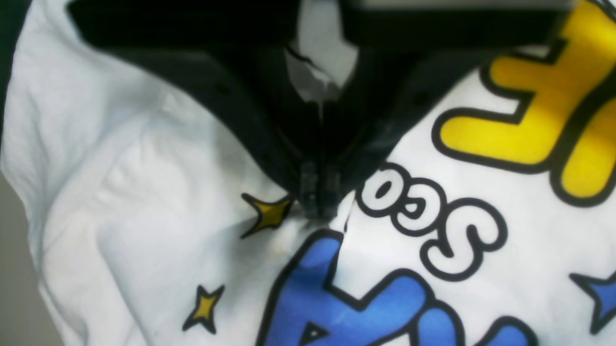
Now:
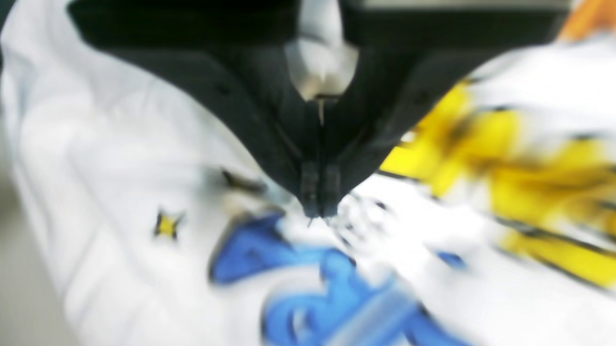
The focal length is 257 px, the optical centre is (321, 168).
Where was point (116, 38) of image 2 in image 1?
on the gripper
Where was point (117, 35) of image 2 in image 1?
on the gripper
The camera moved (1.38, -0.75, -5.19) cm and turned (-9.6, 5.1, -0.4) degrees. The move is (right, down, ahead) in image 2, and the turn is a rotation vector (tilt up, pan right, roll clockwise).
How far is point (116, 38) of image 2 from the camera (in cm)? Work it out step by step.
In image 1: it moves with the camera, so can't triangulate
Depth by eye ~ 4.3 cm
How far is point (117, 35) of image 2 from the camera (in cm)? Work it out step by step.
In image 1: it moves with the camera, so can't triangulate
Depth by eye ~ 4.3 cm
